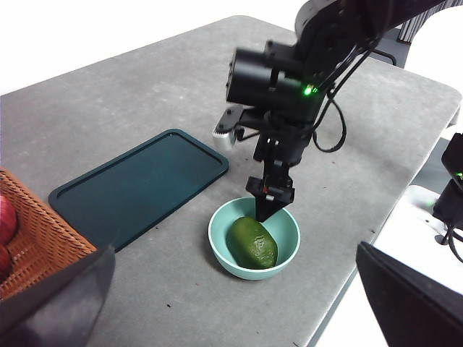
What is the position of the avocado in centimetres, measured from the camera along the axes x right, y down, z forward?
(2.2, 9.9, 44.0)
